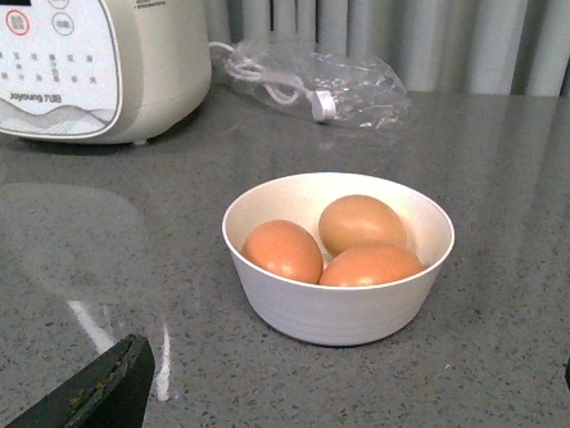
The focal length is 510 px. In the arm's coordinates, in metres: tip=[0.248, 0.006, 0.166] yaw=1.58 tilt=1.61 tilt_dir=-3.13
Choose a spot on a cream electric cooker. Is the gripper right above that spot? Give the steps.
Cream electric cooker: pixel (69, 23)
Spot straight below the gripper: below the image
Error right in the image: about -0.191 m
Error up in the image: about 0.338 m
Image right, in the arm's axes = (cos(yaw), sin(yaw)) = (cos(1.58), sin(1.58)) = (-0.009, 1.000)
Image up, in the arm's axes = (-sin(yaw), cos(yaw)) = (-1.000, -0.009)
Move = error right * image right + error up * image up = -0.191 * (-0.009, 1.000) + 0.338 * (-1.000, -0.009) = (-0.336, -0.194) m
New position = tip + move = (0.248, 0.006) + (-0.336, -0.194) = (-0.088, -0.188) m
Length of the move = sqrt((-0.336)^2 + (-0.194)^2) = 0.388 m
Lined up (within 0.02 m)? 0.388 >= 0.02, so no
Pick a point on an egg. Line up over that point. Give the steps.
Egg: pixel (277, 246)
Spot straight below the gripper: below the image
Error right in the image: about -0.025 m
Error up in the image: about 0.146 m
Image right, in the arm's axes = (cos(yaw), sin(yaw)) = (cos(1.58), sin(1.58)) = (-0.009, 1.000)
Image up, in the arm's axes = (-sin(yaw), cos(yaw)) = (-1.000, -0.009)
Move = error right * image right + error up * image up = -0.025 * (-0.009, 1.000) + 0.146 * (-1.000, -0.009) = (-0.146, -0.026) m
New position = tip + move = (0.248, 0.006) + (-0.146, -0.026) = (0.102, -0.020) m
Length of the move = sqrt((-0.146)^2 + (-0.026)^2) = 0.148 m
Lined up to begin with (within 0.02 m)? 0.148 >= 0.02, so no
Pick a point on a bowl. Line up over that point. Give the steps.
Bowl: pixel (317, 314)
Spot straight below the gripper: below the image
Error right in the image: about -0.005 m
Error up in the image: about 0.110 m
Image right, in the arm's axes = (cos(yaw), sin(yaw)) = (cos(1.58), sin(1.58)) = (-0.009, 1.000)
Image up, in the arm's axes = (-sin(yaw), cos(yaw)) = (-1.000, -0.009)
Move = error right * image right + error up * image up = -0.005 * (-0.009, 1.000) + 0.110 * (-1.000, -0.009) = (-0.110, -0.006) m
New position = tip + move = (0.248, 0.006) + (-0.110, -0.006) = (0.138, 0.000) m
Length of the move = sqrt((-0.110)^2 + (-0.006)^2) = 0.110 m
Lined up to begin with (within 0.02 m)? 0.110 >= 0.02, so no
